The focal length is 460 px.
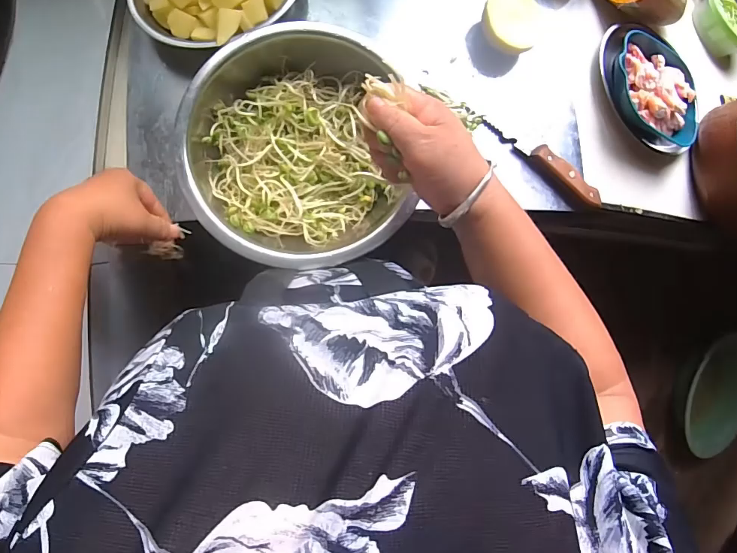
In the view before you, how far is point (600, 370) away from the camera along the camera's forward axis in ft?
1.054

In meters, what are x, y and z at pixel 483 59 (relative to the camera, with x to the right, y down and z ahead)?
(0.160, -0.280, 0.549)

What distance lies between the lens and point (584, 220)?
1370 millimetres

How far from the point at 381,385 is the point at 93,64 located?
518 millimetres

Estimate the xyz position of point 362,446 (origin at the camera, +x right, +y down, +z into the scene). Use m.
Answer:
(-0.001, 0.074, 0.193)

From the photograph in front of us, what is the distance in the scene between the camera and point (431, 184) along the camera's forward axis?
328mm

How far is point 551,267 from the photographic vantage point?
335 mm

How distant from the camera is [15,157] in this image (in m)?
0.439

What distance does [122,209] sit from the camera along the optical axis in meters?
0.331

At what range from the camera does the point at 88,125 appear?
460mm

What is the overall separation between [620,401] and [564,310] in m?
0.086

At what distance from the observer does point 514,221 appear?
335mm

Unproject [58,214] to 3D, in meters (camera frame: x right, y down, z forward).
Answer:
(-0.228, -0.049, 0.288)

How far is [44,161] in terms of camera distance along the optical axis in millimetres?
447

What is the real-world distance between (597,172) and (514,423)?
0.492 metres
